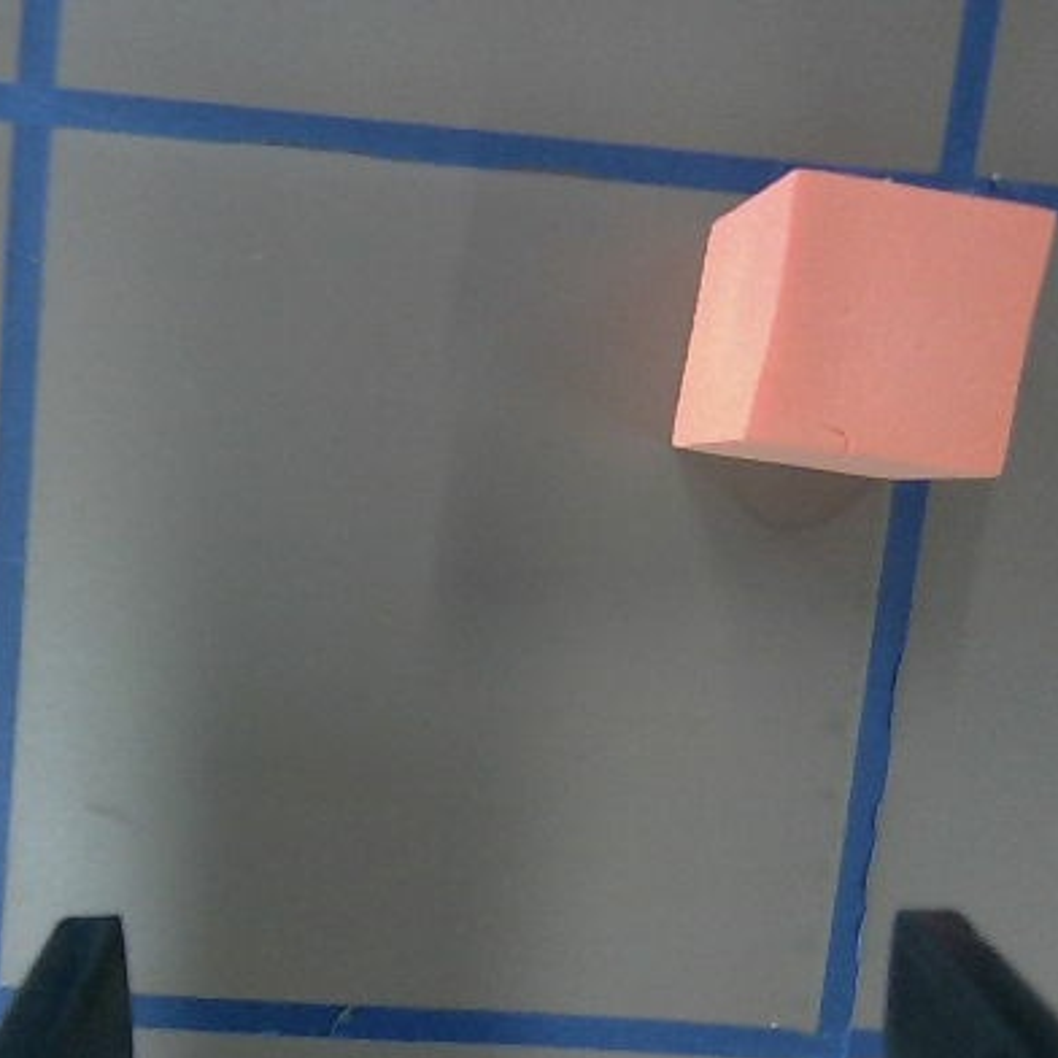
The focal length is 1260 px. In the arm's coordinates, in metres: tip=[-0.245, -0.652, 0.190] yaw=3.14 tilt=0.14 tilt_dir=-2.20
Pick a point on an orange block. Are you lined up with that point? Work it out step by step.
Orange block: pixel (862, 325)
Spot straight below the gripper: (416, 719)
Gap right in the image ≈ 0.098 m
Gap up in the image ≈ 0.096 m
Image right, in the arm's axes = (cos(yaw), sin(yaw)) = (cos(3.14), sin(3.14)) = (-1.000, 0.002)
Image up, in the arm's axes = (-sin(yaw), cos(yaw)) = (-0.002, -1.000)
Move = gap right * image right + gap up * image up = 0.098 * (-1.000, 0.002) + 0.096 * (-0.002, -1.000) = (-0.098, -0.096) m
Goal = tip + move = (-0.245, -0.652) + (-0.098, -0.096) = (-0.343, -0.748) m
Length of the move = sqrt((-0.098)^2 + (-0.096)^2) = 0.137 m
Lined up (within 0.02 m)? 0.137 >= 0.02, so no
